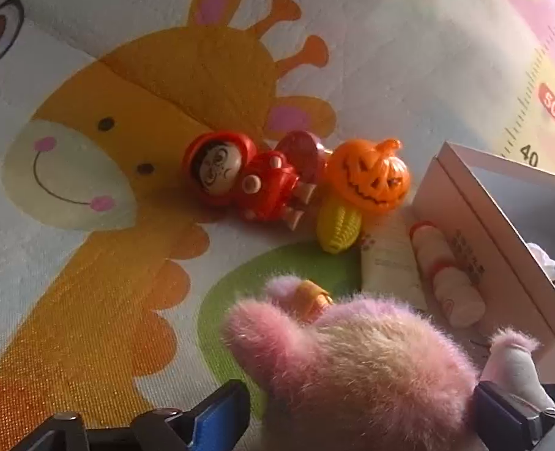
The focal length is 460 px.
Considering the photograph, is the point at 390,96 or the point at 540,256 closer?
the point at 540,256

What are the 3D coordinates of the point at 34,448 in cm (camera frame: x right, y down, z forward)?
(-5.1, 4.2, 7.5)

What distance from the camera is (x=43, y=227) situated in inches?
10.38

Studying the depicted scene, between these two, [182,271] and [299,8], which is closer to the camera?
[182,271]

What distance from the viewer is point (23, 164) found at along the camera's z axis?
1.020ft

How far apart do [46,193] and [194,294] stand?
0.464 feet

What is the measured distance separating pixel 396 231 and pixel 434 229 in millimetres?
32

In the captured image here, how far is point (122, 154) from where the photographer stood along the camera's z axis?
13.51 inches

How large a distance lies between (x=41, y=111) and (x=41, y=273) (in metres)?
0.180

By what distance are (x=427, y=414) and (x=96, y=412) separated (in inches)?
5.51

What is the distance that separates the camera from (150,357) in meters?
0.206

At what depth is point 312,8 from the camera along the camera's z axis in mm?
380

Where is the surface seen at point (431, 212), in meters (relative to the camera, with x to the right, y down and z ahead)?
(0.122, -0.012, 0.351)

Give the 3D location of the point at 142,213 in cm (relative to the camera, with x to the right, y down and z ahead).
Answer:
(-9.0, -0.9, 29.7)

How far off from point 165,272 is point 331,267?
0.355 feet

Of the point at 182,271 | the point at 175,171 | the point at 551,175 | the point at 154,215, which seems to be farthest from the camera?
the point at 551,175

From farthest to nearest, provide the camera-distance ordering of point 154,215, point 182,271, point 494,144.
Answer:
point 494,144 → point 154,215 → point 182,271

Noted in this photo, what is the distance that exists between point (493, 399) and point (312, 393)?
4.9 cm

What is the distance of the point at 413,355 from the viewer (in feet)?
0.405

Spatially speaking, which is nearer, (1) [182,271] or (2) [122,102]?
(1) [182,271]

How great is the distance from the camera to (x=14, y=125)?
334mm

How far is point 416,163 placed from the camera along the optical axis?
414 mm

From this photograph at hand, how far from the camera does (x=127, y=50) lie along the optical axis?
0.359 m
